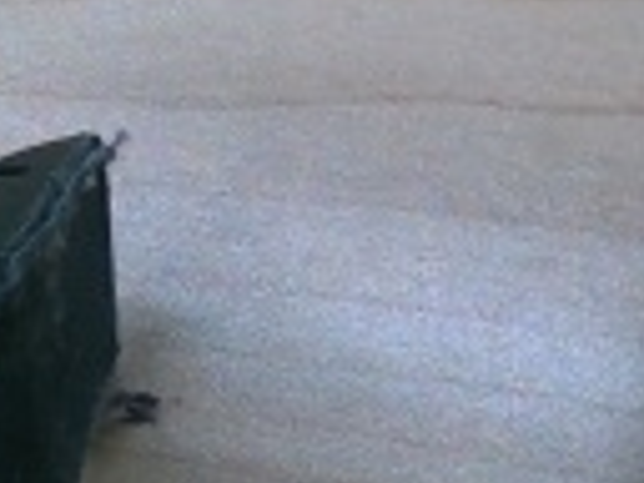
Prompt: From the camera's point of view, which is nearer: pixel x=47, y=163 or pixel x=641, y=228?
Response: Pixel x=47, y=163

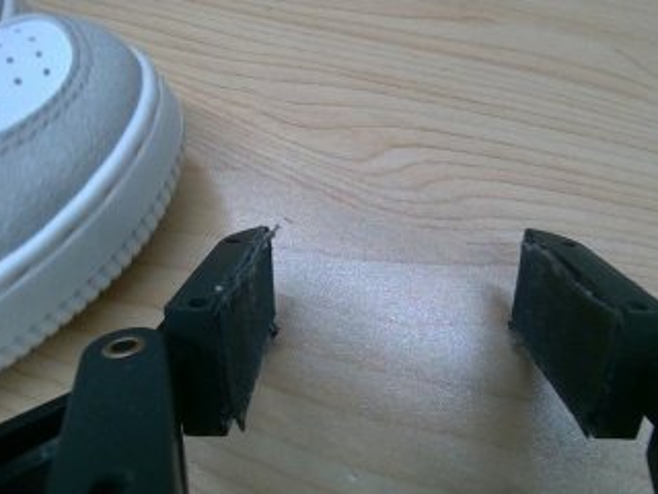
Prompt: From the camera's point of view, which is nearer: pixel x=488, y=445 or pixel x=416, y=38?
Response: Pixel x=488, y=445

